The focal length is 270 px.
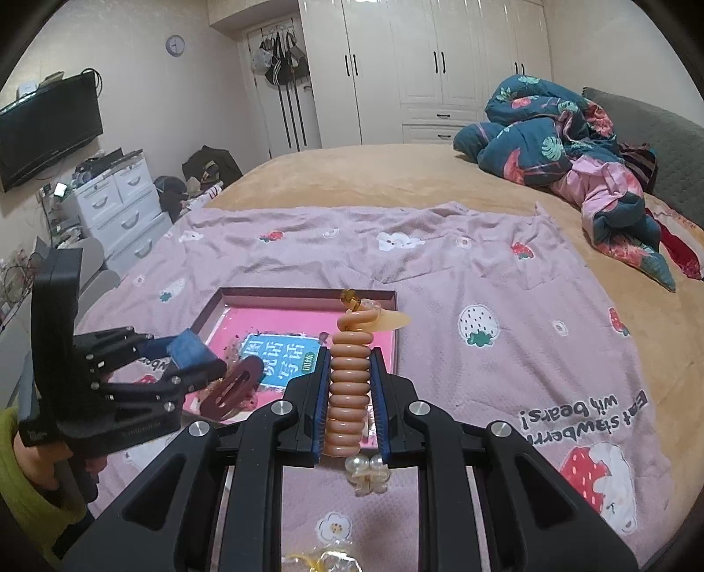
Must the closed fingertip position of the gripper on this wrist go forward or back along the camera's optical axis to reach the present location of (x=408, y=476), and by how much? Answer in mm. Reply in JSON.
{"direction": "forward", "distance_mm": 89}

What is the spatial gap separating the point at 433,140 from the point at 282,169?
66.64 inches

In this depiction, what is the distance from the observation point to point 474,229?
0.546 metres

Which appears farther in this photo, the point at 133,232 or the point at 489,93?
the point at 489,93

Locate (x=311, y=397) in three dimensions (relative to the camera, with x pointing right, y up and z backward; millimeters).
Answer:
(-13, -36, -84)

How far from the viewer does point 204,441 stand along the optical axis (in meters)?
0.055

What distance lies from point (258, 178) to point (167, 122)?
56.89 inches

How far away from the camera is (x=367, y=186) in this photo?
0.868 meters

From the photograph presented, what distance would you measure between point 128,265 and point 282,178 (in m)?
1.002

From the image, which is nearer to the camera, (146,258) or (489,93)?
(146,258)

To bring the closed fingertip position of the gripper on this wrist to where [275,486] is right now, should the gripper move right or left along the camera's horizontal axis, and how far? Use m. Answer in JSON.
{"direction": "left", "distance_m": 0.018}

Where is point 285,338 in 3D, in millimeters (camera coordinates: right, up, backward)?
(-93, -71, -381)

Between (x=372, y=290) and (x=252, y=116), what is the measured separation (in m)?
3.388

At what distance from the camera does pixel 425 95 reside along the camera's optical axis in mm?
1914

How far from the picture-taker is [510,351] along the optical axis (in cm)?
30.0

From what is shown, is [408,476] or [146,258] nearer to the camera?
[408,476]

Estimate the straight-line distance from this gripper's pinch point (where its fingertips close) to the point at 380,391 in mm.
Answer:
41

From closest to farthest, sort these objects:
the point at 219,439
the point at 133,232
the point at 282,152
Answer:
1. the point at 219,439
2. the point at 133,232
3. the point at 282,152

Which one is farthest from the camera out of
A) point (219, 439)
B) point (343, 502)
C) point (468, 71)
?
point (468, 71)

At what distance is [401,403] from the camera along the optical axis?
81mm

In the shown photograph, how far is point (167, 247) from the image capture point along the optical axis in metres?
0.652

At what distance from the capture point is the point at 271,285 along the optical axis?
0.467 meters

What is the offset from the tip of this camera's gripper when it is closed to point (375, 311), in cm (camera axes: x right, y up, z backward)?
(1.2, 2.6, -0.4)

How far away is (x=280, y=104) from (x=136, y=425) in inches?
135.33

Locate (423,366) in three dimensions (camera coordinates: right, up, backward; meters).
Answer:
(0.090, -0.094, -0.313)

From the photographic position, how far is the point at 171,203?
1.403 metres

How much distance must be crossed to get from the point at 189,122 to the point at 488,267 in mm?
2633
